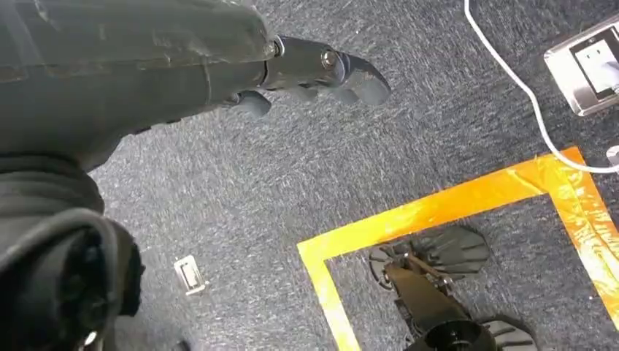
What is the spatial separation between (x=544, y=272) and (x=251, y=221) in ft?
2.19

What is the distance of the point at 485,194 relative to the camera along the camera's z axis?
22.88 inches

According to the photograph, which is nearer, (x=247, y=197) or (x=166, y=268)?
(x=247, y=197)

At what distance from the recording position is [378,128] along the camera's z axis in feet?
2.18

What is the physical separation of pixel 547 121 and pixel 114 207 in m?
1.34

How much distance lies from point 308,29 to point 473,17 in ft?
1.11

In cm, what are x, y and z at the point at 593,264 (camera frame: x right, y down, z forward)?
(46.0, 14.4, 51.1)

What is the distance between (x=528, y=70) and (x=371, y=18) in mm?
308

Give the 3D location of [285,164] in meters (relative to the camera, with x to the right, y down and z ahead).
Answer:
(-0.075, -0.031, 0.793)

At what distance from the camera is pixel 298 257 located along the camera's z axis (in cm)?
81.1

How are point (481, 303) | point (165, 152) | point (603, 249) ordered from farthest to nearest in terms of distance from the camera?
point (165, 152) > point (481, 303) > point (603, 249)

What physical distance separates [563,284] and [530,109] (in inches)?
12.12

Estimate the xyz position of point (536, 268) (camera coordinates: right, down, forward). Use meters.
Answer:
(0.394, 0.162, 0.551)

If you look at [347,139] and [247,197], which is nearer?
[347,139]

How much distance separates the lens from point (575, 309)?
52.8 cm

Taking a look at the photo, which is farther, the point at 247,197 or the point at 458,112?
the point at 247,197

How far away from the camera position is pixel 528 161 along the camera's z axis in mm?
542

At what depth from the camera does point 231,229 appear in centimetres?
91.2

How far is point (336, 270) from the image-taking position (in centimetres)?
76.4

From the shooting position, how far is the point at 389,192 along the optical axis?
2.207 feet

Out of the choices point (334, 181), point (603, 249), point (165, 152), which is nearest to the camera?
point (603, 249)

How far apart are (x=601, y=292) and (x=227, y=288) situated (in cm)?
87.5

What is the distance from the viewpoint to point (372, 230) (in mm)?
703
